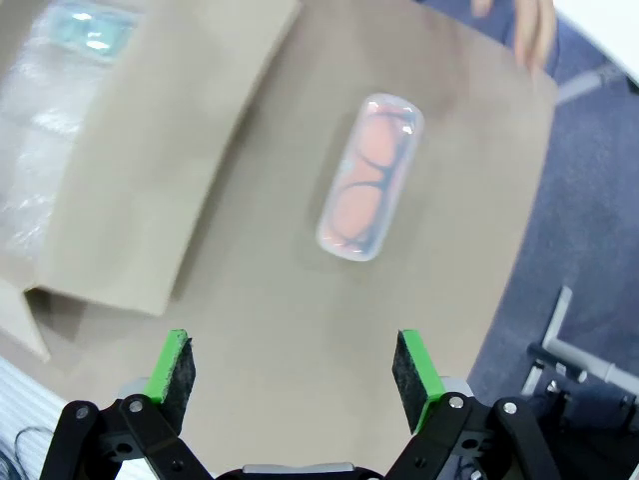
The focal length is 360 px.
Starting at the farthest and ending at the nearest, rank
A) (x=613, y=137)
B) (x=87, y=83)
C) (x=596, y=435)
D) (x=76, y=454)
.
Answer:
(x=613, y=137) > (x=596, y=435) > (x=87, y=83) > (x=76, y=454)

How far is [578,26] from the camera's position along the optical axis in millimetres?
371

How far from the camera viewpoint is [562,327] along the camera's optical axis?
4.080ft

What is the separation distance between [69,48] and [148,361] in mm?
377

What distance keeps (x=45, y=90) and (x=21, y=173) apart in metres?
0.10

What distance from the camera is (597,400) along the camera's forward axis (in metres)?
1.27

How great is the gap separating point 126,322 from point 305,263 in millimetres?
205

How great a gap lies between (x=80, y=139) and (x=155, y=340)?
0.22 m

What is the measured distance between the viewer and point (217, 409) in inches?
14.03

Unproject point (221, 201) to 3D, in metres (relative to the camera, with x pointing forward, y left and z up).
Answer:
(0.345, 0.097, 0.045)

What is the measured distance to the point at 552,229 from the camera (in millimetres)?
1217

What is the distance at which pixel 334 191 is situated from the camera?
35.0 cm

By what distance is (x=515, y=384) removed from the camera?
1244 mm

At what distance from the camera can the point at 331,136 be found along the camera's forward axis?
13.67 inches

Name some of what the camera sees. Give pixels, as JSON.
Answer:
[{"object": "pink glasses case", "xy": [369, 176]}, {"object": "mint-green glasses case", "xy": [91, 29]}]

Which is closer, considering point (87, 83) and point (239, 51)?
point (239, 51)

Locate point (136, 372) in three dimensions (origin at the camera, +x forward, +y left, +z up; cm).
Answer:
(35.0, 20.4, -13.9)

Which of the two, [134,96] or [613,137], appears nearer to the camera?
[134,96]
